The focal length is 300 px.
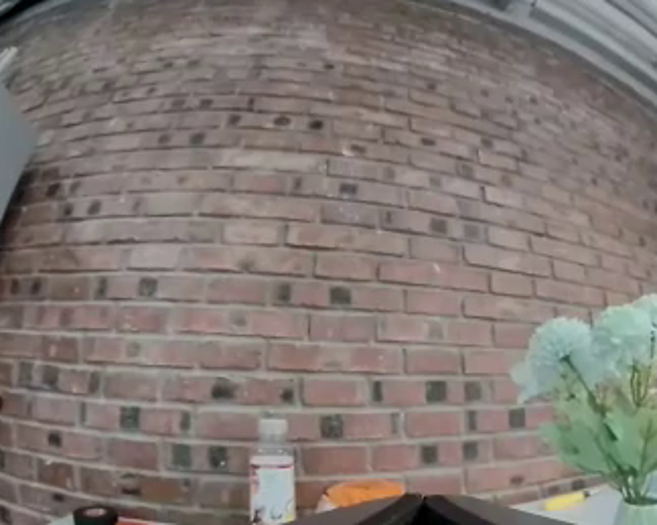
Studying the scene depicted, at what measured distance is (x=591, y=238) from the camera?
65.3cm

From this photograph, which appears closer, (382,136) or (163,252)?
(163,252)

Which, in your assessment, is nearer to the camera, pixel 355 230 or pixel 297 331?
pixel 297 331

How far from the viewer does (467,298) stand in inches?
22.31

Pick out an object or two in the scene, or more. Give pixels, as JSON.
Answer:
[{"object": "flowers", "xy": [621, 376]}]

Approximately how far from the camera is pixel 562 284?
59.0 centimetres

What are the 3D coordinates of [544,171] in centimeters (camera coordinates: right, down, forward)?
(57.2, -28.9, 73.2)

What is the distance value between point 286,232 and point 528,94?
3.043 feet

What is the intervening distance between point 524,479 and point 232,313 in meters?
0.645

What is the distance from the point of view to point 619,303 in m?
0.577

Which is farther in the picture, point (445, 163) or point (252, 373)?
point (445, 163)

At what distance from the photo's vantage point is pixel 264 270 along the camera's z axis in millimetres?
581

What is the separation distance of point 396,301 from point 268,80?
0.656 m

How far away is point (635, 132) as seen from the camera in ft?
3.008

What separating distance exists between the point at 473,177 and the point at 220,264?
58.6cm

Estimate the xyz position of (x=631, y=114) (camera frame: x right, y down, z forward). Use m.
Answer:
(1.290, -0.805, 0.979)

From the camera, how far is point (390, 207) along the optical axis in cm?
64.5

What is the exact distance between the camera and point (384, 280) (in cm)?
57.7
